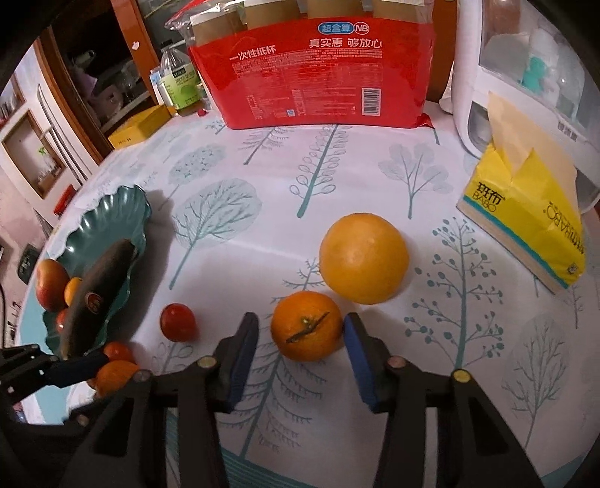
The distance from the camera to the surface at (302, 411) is 4.5 inches.
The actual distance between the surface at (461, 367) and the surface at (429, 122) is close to 11.7 inches.
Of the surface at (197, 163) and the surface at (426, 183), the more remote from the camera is the surface at (197, 163).
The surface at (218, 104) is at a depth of 9.9 inches.
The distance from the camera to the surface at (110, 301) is 6.6 inches.
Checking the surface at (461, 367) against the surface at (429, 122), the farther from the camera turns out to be the surface at (429, 122).
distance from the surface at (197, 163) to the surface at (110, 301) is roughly 7.9 inches
